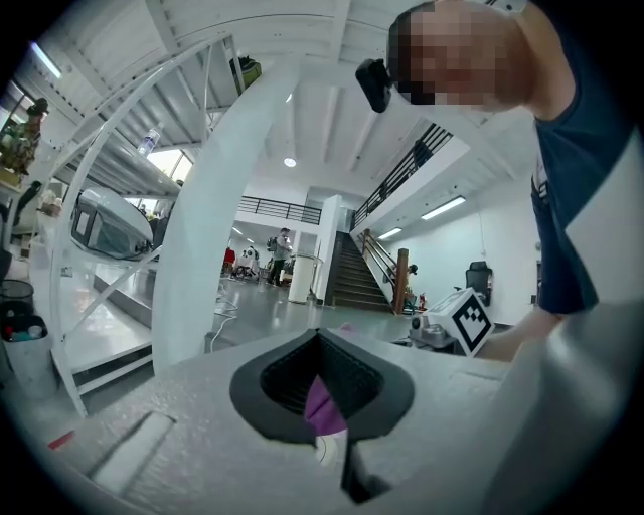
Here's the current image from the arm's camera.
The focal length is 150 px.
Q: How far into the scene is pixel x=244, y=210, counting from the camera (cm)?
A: 620 cm or so.
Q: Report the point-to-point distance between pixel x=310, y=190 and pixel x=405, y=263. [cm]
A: Around 543 cm.
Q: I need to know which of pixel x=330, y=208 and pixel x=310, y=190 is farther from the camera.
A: It's pixel x=310, y=190.
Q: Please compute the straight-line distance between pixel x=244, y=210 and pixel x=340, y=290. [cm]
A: Approximately 567 cm.
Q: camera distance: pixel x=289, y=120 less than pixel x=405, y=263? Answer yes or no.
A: no
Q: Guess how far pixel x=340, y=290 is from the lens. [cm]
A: That's 294 cm.
